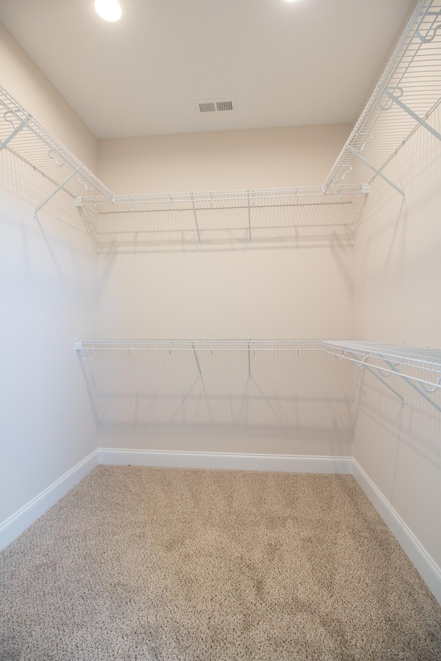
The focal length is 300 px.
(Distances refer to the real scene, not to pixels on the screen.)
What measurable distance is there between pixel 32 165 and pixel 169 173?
96 cm

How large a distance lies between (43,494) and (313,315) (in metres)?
2.11

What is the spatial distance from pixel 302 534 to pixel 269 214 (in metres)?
2.07

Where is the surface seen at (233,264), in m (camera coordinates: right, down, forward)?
(0.10, -0.51, 2.27)

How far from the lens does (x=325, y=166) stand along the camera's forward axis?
221cm

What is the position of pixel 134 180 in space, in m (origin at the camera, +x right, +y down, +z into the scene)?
(-0.68, -1.19, 2.35)

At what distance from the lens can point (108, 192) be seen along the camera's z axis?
2.06 meters

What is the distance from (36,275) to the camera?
69.0 inches

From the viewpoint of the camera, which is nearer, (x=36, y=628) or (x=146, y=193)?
(x=36, y=628)

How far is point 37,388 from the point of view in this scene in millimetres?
1745

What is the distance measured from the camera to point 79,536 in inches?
62.0

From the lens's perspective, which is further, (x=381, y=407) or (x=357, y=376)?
(x=357, y=376)

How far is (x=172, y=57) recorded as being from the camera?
1.69m

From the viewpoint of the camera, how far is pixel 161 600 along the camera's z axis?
3.98 feet

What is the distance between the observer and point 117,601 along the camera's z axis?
121cm

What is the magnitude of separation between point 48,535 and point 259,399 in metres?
1.50

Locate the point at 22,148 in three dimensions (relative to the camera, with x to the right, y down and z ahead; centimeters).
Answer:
(-107, -98, 160)

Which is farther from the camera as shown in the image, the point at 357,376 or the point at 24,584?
the point at 357,376

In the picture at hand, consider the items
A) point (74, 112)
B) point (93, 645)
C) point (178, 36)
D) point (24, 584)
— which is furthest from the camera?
point (74, 112)

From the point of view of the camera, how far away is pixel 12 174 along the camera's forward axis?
5.18 ft

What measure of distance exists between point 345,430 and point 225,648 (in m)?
1.54

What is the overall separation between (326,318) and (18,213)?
2.06m

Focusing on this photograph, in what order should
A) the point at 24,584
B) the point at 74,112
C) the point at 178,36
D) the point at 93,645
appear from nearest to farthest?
1. the point at 93,645
2. the point at 24,584
3. the point at 178,36
4. the point at 74,112
